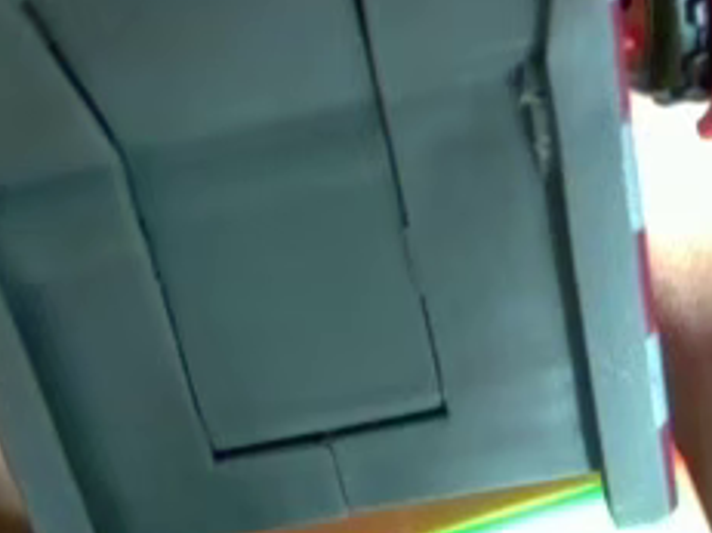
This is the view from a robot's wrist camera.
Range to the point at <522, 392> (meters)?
About 0.080 m.
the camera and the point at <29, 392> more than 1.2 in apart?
Yes.
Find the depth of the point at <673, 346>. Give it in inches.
About 5.6 in.
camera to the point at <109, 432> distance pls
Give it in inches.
About 3.1 in.
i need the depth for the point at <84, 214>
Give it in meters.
About 0.066 m.
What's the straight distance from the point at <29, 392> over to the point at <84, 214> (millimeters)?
About 18 mm.
